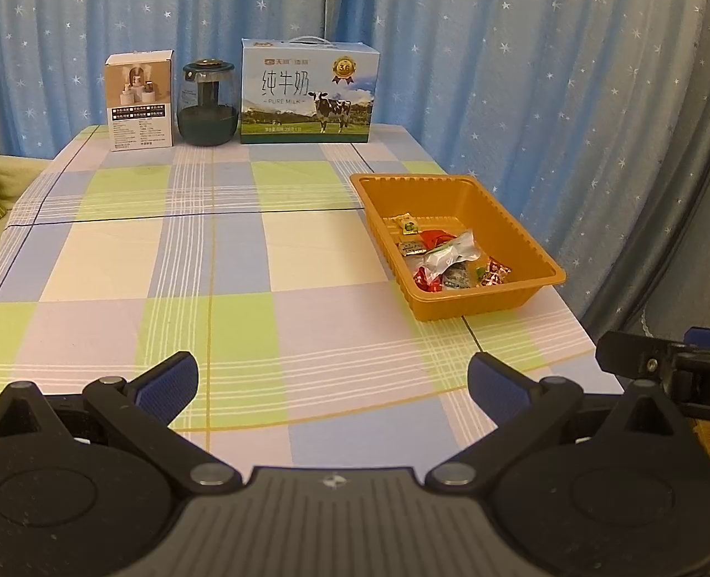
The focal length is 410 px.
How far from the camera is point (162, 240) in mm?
516

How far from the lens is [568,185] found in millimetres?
1157

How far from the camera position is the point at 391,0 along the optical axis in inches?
31.24

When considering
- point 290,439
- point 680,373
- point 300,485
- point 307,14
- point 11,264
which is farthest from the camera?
point 307,14

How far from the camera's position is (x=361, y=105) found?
2.619ft

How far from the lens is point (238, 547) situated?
1.82 inches

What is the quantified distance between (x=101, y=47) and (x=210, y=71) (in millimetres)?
565

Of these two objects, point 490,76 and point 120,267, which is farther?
point 490,76

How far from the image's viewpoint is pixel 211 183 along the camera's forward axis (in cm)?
64.7

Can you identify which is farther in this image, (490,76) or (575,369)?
(490,76)

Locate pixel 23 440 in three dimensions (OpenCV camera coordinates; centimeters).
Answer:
(-6.2, 3.1, 5.6)

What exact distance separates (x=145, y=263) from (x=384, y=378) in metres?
0.33

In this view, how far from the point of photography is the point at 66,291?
416 mm

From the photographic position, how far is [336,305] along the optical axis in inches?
18.79

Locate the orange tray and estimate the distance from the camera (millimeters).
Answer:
[539, 259], 499 millimeters

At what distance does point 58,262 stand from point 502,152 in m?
1.06

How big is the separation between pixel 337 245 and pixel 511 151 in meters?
0.74

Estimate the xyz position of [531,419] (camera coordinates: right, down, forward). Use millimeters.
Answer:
(37, 28, 78)
